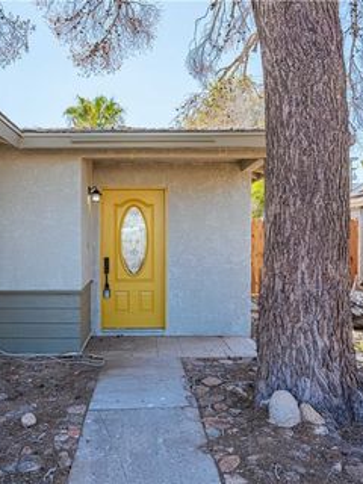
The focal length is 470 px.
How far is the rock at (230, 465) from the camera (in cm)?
330.7
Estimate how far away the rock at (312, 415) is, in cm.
375.8
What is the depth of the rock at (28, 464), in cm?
335.2
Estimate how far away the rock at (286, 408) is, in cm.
379.5
